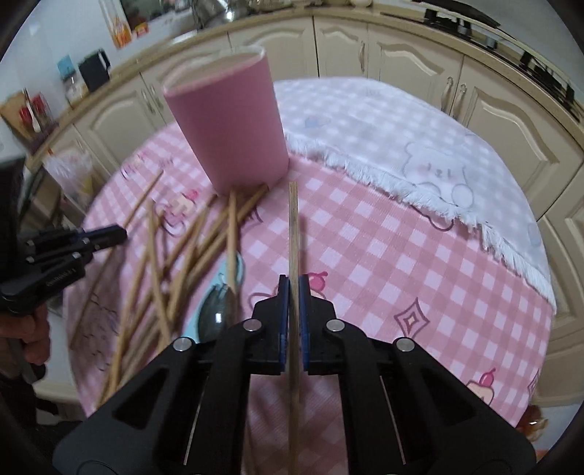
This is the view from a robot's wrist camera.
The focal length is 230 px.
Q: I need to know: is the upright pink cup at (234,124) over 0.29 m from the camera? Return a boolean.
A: false
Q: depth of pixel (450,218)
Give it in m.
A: roughly 0.150 m
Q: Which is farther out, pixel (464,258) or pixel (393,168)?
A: pixel (393,168)
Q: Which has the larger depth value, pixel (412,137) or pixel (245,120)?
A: pixel (412,137)
